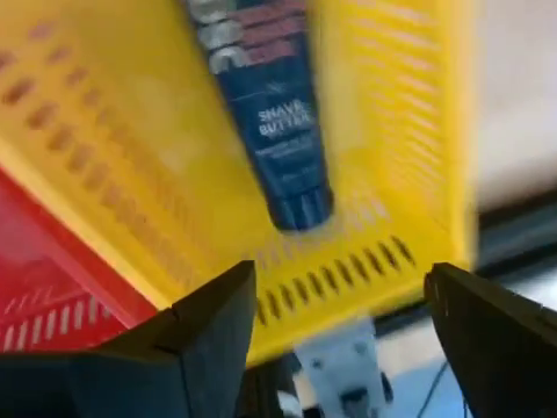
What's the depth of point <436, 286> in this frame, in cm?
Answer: About 10 centimetres from the camera.
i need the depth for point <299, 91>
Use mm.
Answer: About 138 millimetres from the camera.
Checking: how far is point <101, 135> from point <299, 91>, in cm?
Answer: approx 7 centimetres
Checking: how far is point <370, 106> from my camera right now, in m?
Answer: I'd say 0.18 metres.
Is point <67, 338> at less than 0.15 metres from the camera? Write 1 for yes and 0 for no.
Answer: 0
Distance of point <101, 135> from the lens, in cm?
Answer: Its depth is about 14 centimetres.
